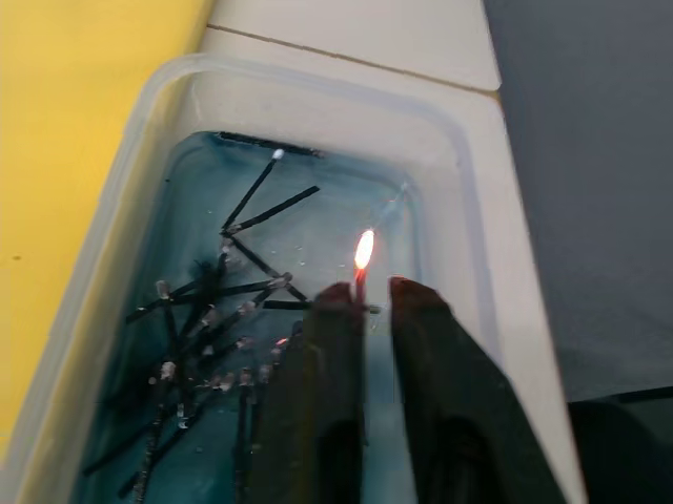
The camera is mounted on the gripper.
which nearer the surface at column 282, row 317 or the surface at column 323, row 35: surface at column 282, row 317
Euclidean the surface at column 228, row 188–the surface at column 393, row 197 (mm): 80
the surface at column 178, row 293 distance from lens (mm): 162
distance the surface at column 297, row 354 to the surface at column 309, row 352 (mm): 2
